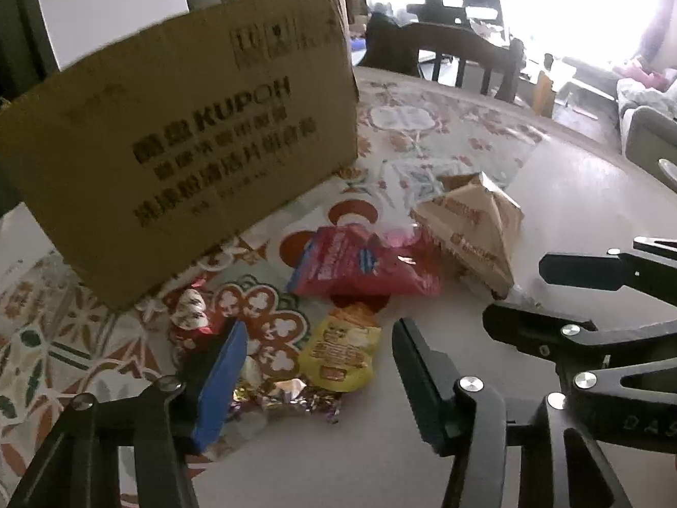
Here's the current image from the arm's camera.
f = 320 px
The cardboard box at pixel (141,155) is how far from the camera?
=> 5.6 inches from the camera.
Let's figure out how wide the yellow snack pouch at pixel (335,360) is.
=> About 1.2 inches.
Work out how far the yellow snack pouch at pixel (335,360) is from the camera's viewpoint.
=> About 5.0 inches.
